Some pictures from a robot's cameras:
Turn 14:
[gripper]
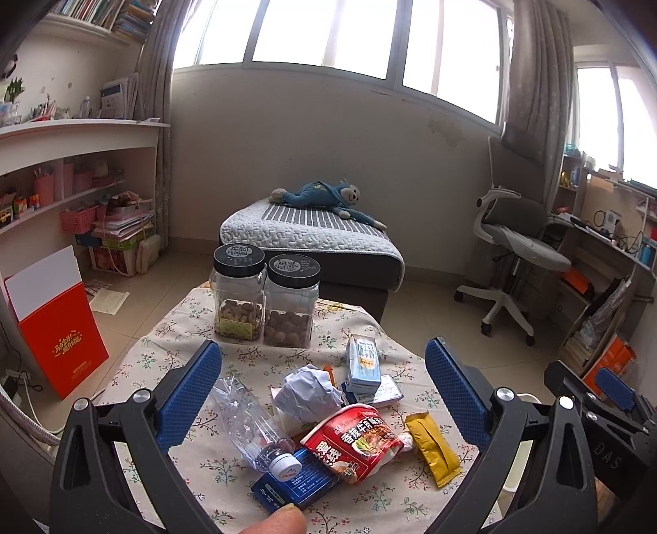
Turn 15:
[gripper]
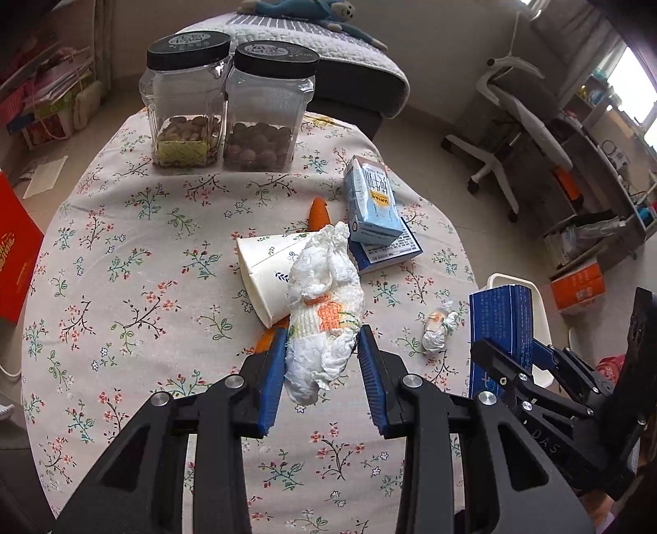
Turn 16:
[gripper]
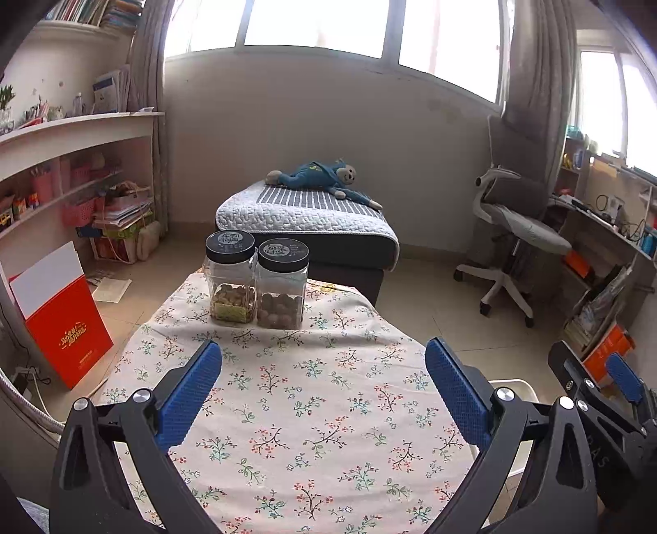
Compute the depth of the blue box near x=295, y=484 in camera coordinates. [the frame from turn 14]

The depth is 207mm.

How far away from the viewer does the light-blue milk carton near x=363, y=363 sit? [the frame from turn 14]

Approximately 398mm.

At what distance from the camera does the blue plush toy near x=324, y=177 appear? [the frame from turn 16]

The blue plush toy near x=324, y=177 sits about 976mm away.

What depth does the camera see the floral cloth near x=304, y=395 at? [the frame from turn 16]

Estimated at 373mm.

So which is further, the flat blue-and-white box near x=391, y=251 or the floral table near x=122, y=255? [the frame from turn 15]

The flat blue-and-white box is the farther one.

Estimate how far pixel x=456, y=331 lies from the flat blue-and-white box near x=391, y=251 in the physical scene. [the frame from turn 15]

It comes to 139mm.

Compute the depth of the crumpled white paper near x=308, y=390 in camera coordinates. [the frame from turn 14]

It's 272mm away.

